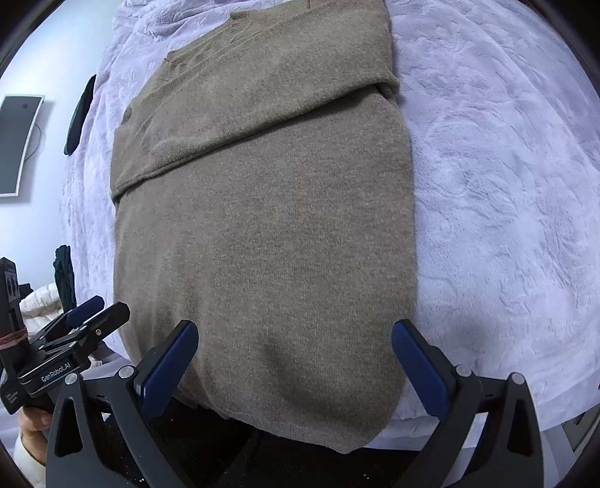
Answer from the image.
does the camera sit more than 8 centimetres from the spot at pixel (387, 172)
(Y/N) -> Y
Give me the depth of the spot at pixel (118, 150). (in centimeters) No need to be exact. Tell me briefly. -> The spot at pixel (118, 150) is at a depth of 27 centimetres.
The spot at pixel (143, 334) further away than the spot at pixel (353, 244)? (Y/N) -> Y
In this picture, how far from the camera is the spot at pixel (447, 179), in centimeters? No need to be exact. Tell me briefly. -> From where the picture was taken, the spot at pixel (447, 179) is about 11 centimetres away.
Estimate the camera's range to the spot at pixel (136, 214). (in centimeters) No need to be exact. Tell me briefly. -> Relative to the camera, the spot at pixel (136, 214) sits at a depth of 24 centimetres.
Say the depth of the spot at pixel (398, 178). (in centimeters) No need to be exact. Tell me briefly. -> The spot at pixel (398, 178) is at a depth of 12 centimetres.
